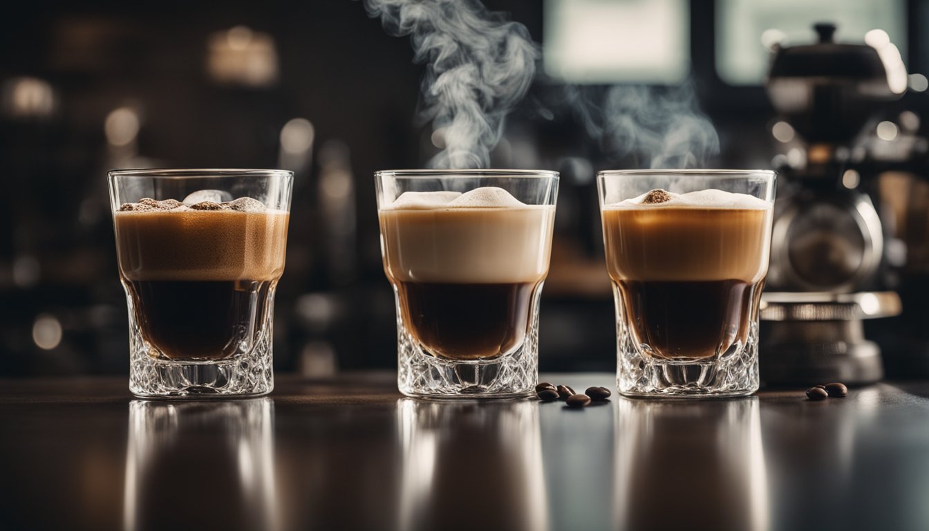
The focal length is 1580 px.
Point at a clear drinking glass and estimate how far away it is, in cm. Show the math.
Position in the image: (200, 275)
Edges: (200, 169), (200, 396)
Span in the image = 396 − 169 = 227 px
Actual span ≈ 9.9 cm
Distance = focal length × actual span / span in the image = 1580 × 9.9 / 227 = 68.9 cm
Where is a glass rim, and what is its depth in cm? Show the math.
Position in the image: (198, 171)
Edges: (107, 173), (293, 173)
Span in the image = 293 − 107 = 186 px
Actual span ≈ 8.1 cm
Distance = focal length × actual span / span in the image = 1580 × 8.1 / 186 = 68.8 cm
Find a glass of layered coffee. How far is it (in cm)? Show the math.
Position in the image: (466, 276)
Edges: (464, 170), (468, 395)
Span in the image = √((468 − 464)² + (395 − 170)²) = 225 px
Actual span ≈ 9.8 cm
Distance = focal length × actual span / span in the image = 1580 × 9.8 / 225 = 68.8 cm
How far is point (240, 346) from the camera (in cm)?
69.1
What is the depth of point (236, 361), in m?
0.69
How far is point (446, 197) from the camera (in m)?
0.69
